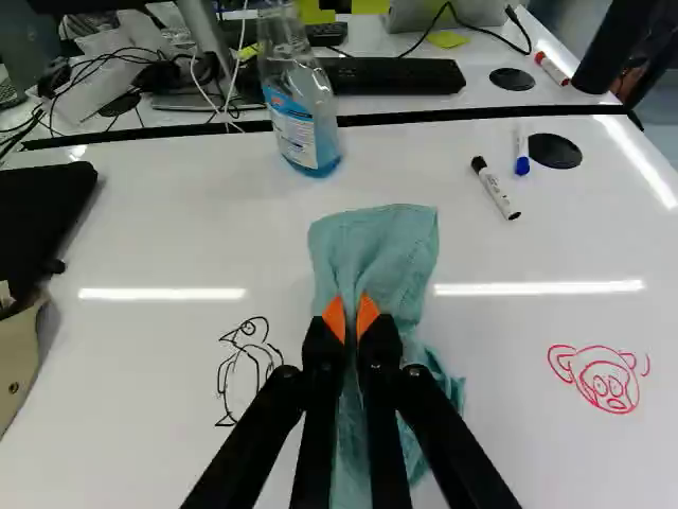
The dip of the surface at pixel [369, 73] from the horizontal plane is 5°.
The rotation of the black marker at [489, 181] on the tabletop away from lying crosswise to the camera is 77°.
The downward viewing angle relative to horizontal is 59°.
